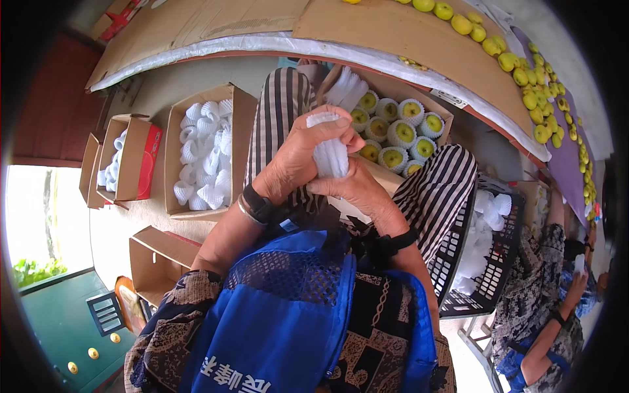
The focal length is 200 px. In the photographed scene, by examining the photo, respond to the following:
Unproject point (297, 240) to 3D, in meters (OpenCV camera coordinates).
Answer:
(-0.020, 0.048, 0.261)

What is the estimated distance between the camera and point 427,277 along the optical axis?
0.882 ft

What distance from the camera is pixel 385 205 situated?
275mm

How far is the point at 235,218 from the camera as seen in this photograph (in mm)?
279

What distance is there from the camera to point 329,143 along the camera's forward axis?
0.262m

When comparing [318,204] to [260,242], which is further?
[318,204]

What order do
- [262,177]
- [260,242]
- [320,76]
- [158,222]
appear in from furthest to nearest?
1. [158,222]
2. [320,76]
3. [260,242]
4. [262,177]

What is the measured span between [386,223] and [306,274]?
151 millimetres

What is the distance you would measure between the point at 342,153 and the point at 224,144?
45.1 cm

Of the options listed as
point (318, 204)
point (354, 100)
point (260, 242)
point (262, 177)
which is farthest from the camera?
point (354, 100)

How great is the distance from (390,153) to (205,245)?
501 mm

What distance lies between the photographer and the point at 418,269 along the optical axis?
264 mm

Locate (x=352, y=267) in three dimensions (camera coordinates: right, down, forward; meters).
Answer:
(0.040, 0.064, 0.191)

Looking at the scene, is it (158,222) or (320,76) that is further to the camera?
(158,222)

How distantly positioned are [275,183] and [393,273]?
0.200 metres

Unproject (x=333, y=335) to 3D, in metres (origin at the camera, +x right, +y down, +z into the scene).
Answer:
(0.018, 0.116, 0.148)

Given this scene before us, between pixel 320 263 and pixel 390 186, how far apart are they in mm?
388

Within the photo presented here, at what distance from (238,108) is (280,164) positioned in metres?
0.397

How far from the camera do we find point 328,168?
0.943 feet

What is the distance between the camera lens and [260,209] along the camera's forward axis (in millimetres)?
274

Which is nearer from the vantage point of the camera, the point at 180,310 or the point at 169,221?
the point at 180,310

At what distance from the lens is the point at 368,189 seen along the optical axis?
0.273m

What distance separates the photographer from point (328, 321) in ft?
0.518
